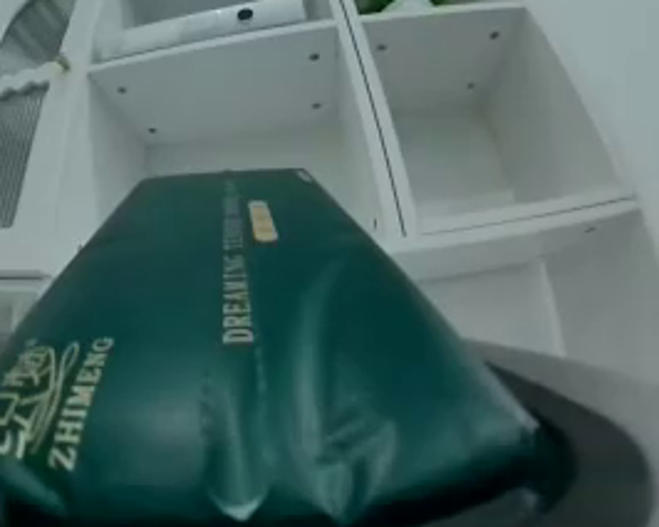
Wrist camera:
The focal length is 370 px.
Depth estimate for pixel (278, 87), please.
Seen from the camera, pixel (278, 87) lies at a depth of 551 millimeters.
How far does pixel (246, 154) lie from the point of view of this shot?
From where the picture was taken, pixel (246, 154) is about 650 millimeters away.
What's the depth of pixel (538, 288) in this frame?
Relative to the camera, pixel (538, 288) sits at a depth of 618 millimeters.
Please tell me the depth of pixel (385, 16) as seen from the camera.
The camera is separated from pixel (385, 16) by 446 millimeters.
